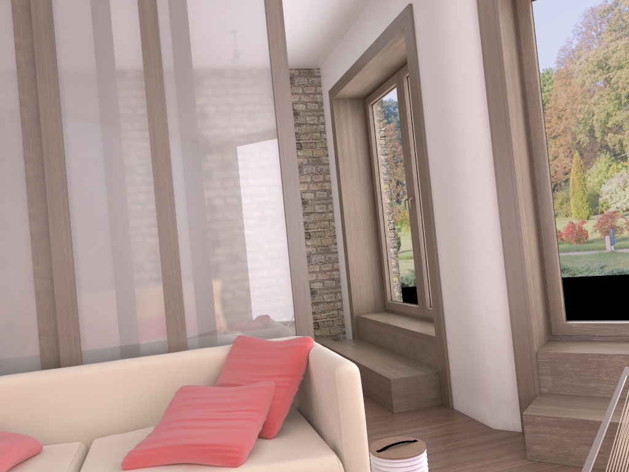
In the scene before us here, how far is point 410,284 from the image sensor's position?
5.12 metres

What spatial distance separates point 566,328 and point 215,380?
219 cm

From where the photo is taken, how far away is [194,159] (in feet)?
9.77

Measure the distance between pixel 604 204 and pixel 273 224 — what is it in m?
1.99

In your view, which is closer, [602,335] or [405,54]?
[602,335]

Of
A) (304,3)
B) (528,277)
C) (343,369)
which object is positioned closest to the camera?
(343,369)

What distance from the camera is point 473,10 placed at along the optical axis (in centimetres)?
332

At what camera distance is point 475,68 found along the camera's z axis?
333 centimetres

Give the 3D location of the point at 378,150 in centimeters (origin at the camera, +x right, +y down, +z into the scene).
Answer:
(65, -88, 561)

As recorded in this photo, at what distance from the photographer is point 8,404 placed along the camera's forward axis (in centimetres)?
246

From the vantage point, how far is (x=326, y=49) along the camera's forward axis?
5613mm

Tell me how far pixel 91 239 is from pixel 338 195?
3.30m

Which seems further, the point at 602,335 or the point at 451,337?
the point at 451,337

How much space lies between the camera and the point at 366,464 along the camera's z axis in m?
2.05

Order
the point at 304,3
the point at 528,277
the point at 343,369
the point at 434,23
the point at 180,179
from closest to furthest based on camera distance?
the point at 343,369 < the point at 180,179 < the point at 528,277 < the point at 434,23 < the point at 304,3

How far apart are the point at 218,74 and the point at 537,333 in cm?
239

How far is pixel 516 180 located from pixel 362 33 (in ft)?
7.74

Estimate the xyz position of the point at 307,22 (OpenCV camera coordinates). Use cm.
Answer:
(-6, -192, 491)

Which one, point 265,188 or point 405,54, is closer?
point 265,188

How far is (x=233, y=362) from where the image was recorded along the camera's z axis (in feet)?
8.50

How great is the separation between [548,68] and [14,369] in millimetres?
3531

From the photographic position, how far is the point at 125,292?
9.51ft

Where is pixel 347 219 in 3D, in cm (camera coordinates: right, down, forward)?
(34, -17, 571)
